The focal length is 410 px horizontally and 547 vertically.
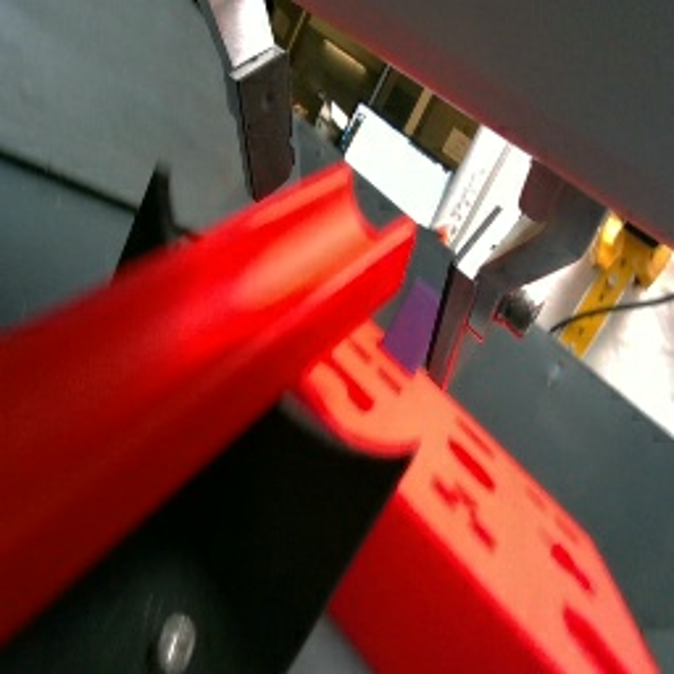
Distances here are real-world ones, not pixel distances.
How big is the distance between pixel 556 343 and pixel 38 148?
20.68 inches

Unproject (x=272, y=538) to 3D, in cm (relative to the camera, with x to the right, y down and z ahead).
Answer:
(-1.7, 4.5, 12.3)

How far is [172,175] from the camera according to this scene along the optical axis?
1.263 ft

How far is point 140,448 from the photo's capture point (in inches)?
3.45

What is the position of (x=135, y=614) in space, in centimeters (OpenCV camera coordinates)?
(-5.2, 5.6, 10.9)

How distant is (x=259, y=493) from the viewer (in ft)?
0.410

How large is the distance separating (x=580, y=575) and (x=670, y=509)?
28.1 centimetres

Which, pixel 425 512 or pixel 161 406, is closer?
pixel 161 406

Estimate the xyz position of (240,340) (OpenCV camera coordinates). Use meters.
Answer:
(-0.022, 0.001, 0.104)

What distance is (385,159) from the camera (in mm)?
2558

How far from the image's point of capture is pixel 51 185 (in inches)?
11.20

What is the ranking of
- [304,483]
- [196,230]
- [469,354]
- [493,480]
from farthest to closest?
[469,354] → [196,230] → [493,480] → [304,483]

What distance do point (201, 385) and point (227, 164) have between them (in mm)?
412

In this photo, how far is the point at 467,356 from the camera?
20.21 inches

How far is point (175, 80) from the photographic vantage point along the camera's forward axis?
407 mm

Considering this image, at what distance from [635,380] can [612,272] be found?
124mm

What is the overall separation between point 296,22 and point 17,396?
16.657 feet

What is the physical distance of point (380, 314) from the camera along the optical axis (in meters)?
0.559

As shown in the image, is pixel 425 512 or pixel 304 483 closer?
pixel 304 483

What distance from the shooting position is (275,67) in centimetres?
14.2

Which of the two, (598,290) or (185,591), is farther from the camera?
(598,290)

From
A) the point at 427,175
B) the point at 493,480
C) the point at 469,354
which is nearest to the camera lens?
the point at 493,480

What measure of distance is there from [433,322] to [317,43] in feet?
14.751
